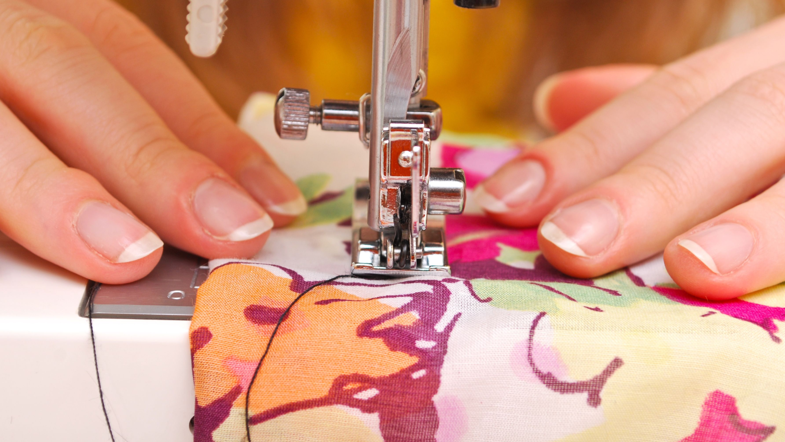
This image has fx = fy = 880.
Distance of the metal presser foot located at (391, 251) from the lens, in mm? 179 mm
For a two-finger grasp, how wide is the metal presser foot located at (391, 251), in mm? 21 mm
